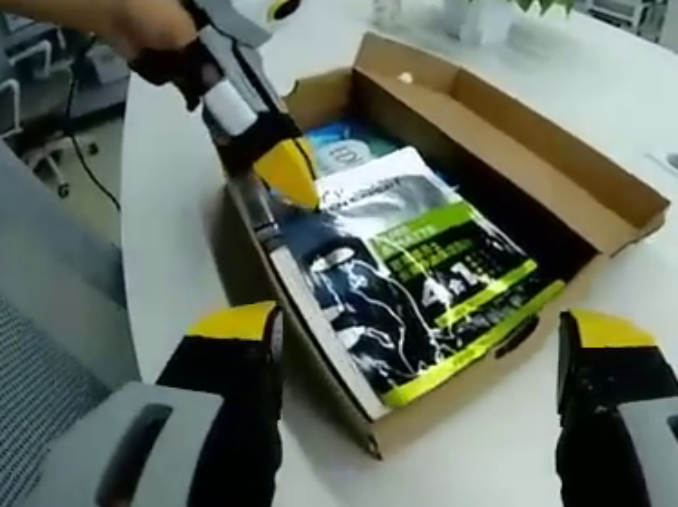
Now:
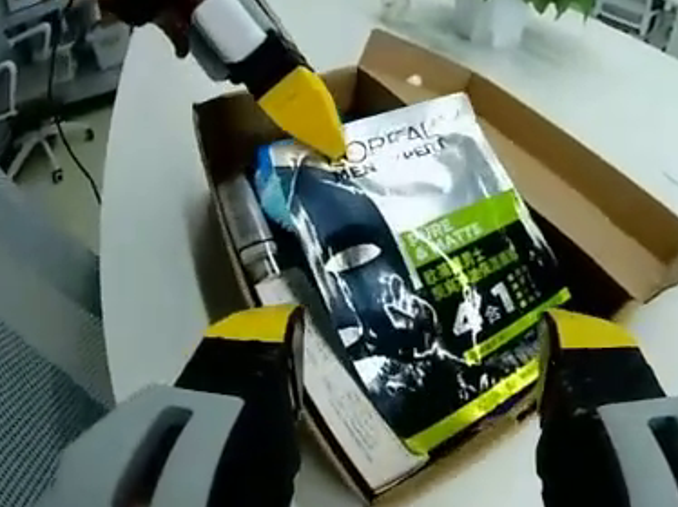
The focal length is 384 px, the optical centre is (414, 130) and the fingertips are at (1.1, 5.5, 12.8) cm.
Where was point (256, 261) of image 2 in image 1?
[269, 238]
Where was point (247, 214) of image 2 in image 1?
[258, 203]
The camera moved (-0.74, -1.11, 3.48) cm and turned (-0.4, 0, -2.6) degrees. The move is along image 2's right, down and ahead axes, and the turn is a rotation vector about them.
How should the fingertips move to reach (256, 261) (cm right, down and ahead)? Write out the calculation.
In image 1: (269, 238)
Lens distortion: too large to triangulate
Depth ≈ 22.4 cm
Right of the camera ≈ -10.2 cm
Down from the camera ≈ 8.5 cm
Offset = (right, down, depth) - fingertips = (-10.2, 8.5, 22.4) - (1.1, 5.5, 12.8) = (-11.3, 3.0, 9.6) cm
Between the fingers? no
